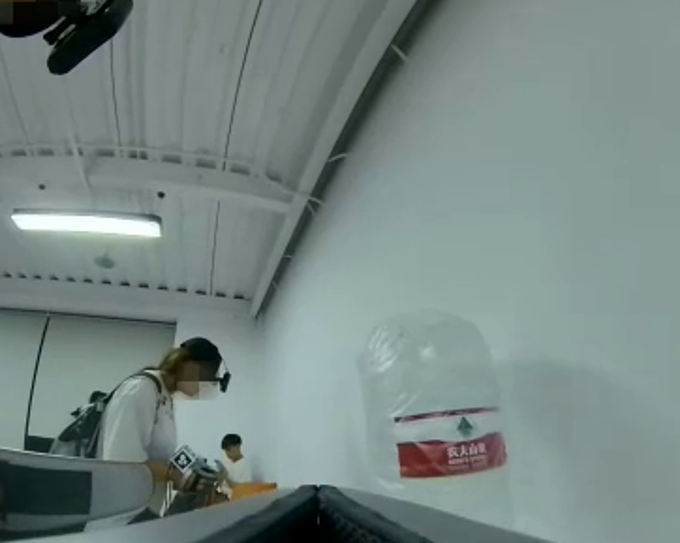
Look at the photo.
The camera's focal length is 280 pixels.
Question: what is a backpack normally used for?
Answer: it's used for carrying things on your back.

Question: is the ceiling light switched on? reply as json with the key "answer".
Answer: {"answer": "yes"}

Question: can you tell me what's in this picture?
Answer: it's a low-angle view of a white room with a large clear plastic bottle by the wall, a person in a cap and backpack holding a device, another person further back, and a lit ceiling light.

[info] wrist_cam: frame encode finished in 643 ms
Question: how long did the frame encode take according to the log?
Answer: the frame encode took 643 ms.

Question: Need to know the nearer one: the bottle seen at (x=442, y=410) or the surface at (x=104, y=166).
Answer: bottle seen at (x=442, y=410)

